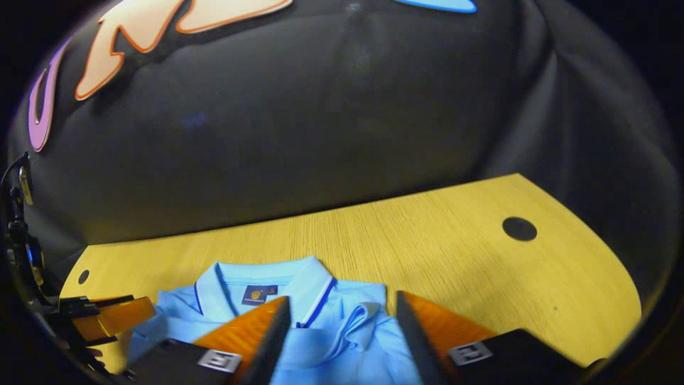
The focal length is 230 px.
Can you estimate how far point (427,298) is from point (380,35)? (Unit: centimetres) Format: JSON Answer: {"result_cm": 34.4}
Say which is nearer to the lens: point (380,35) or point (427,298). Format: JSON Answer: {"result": "point (427,298)"}
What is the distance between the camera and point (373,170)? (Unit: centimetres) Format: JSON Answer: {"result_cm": 32.2}
